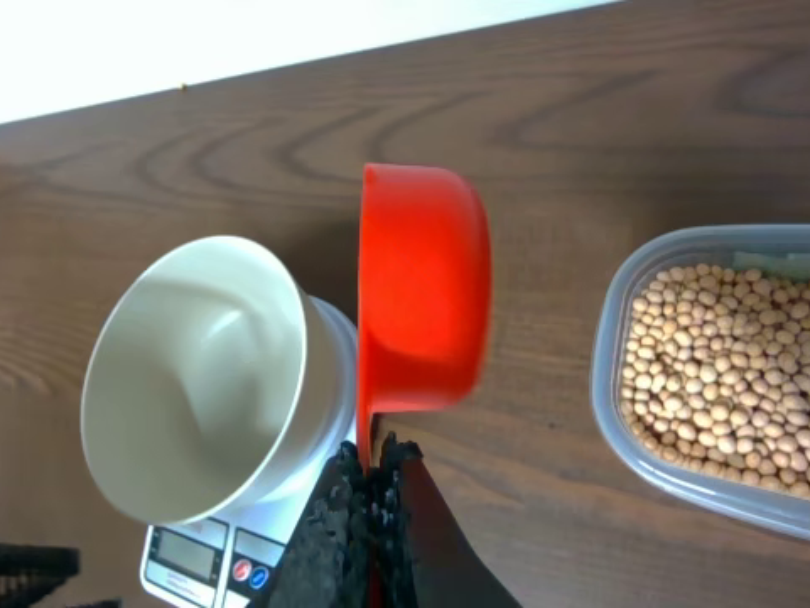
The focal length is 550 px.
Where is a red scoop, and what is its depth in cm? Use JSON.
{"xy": [424, 289], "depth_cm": 9.3}
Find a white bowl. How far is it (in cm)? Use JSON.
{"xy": [203, 380], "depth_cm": 38.4}
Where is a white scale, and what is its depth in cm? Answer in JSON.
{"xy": [198, 558], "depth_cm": 36.3}
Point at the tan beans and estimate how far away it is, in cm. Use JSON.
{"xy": [768, 372], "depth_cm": 22.5}
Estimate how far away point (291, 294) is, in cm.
32.0
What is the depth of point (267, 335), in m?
0.371
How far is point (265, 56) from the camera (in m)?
0.521
